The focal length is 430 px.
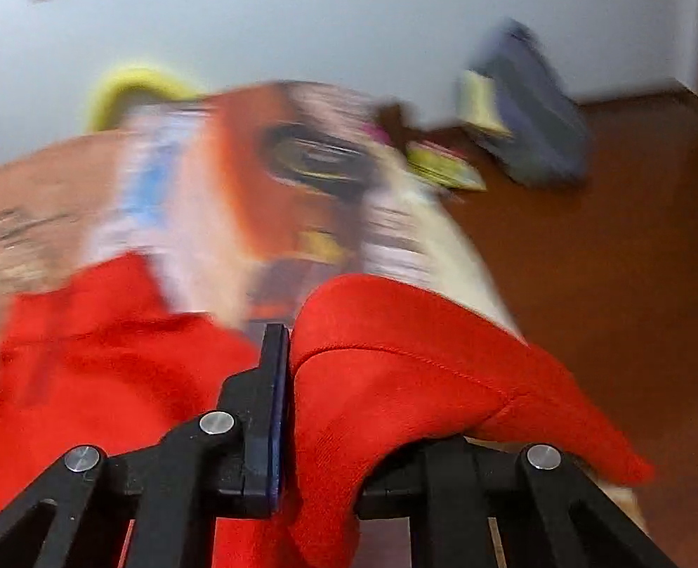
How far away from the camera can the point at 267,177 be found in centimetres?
47.3

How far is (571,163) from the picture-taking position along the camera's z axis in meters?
1.075

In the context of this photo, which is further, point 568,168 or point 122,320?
point 568,168

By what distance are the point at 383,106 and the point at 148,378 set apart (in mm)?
539

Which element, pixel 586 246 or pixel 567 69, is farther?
pixel 567 69

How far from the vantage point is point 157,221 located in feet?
1.356

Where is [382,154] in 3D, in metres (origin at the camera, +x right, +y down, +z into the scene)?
(0.043, -0.160, 0.520)

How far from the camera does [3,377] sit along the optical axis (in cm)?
36.4

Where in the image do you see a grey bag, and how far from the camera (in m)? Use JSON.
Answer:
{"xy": [529, 112], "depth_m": 1.059}

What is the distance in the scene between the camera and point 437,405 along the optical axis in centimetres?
8.1

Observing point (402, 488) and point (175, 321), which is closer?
point (402, 488)

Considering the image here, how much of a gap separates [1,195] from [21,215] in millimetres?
69

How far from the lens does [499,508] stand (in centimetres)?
7.1

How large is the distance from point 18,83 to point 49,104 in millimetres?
139

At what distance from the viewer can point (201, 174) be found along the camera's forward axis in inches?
17.92

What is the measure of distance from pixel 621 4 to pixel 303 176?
144.6 centimetres

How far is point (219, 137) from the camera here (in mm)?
495

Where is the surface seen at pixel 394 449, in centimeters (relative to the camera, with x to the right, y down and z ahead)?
(0.9, 3.1, 7.6)
